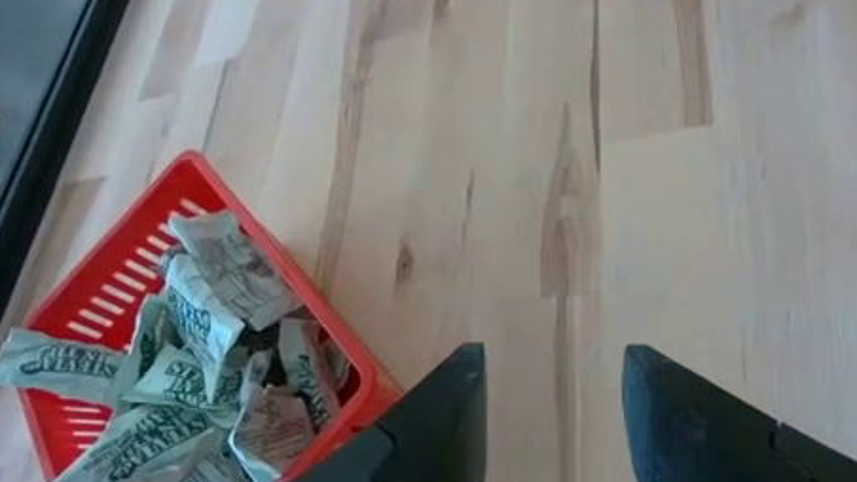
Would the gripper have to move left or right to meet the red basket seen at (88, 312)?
left
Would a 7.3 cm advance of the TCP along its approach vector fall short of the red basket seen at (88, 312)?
Yes
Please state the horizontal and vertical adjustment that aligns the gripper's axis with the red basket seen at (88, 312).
Left by 18.6 cm, down by 5.3 cm
